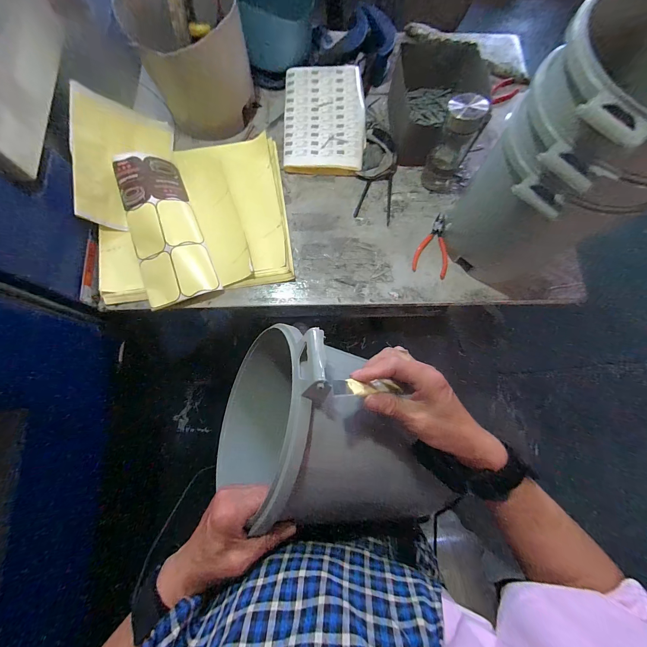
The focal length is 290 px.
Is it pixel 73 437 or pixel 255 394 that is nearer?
pixel 255 394

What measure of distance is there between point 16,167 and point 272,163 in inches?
17.28

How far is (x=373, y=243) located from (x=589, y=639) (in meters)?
0.607

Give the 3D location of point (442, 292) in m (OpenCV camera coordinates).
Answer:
(0.255, -0.067, 0.621)

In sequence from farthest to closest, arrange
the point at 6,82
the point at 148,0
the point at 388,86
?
the point at 388,86 → the point at 148,0 → the point at 6,82

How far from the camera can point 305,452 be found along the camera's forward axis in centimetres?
25.8

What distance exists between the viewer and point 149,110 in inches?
29.92

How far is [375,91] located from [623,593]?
1011 mm

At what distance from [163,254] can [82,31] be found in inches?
28.52

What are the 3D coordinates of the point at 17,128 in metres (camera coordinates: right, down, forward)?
(-0.469, -0.298, 0.443)

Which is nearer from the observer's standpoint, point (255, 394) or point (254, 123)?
point (255, 394)

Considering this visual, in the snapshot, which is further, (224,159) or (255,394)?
(224,159)

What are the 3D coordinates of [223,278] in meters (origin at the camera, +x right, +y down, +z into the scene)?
(-0.208, -0.094, 0.605)

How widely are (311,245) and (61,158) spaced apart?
19.24 inches

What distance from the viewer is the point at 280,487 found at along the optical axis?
249 millimetres

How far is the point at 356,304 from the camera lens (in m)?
0.610

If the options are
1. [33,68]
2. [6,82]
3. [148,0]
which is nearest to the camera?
[6,82]

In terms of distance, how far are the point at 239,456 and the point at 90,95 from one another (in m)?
0.794

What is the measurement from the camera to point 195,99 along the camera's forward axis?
2.110 ft

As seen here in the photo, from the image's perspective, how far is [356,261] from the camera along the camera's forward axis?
63.5 cm

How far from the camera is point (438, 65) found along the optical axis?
0.713m

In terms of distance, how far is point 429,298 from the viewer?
619 millimetres

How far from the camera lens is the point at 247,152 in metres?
0.670
